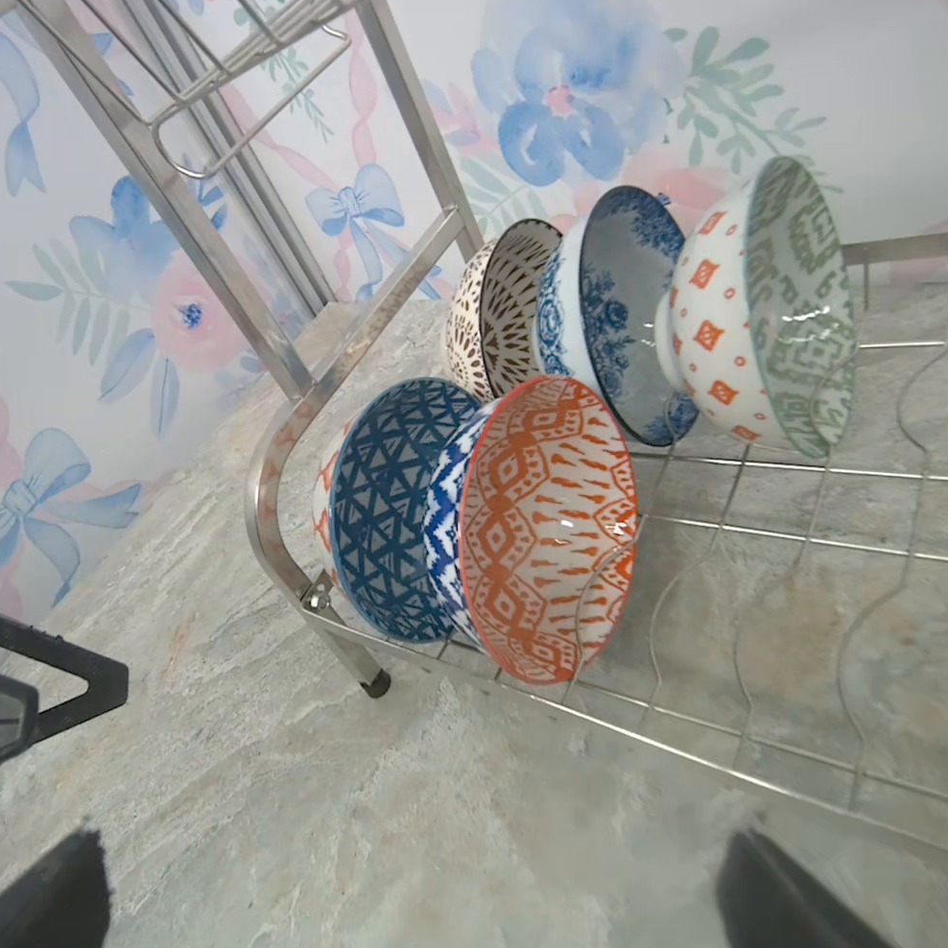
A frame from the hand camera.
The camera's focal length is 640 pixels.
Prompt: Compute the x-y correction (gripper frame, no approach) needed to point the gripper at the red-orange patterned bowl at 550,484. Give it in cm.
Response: right: 5.9 centimeters, down: 4.5 centimeters

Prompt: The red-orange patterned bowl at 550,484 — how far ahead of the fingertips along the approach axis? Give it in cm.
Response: 22.3 centimeters

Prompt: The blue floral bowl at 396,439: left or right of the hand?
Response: left

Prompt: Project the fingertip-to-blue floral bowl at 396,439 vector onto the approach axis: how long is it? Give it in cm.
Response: 19.8 centimeters

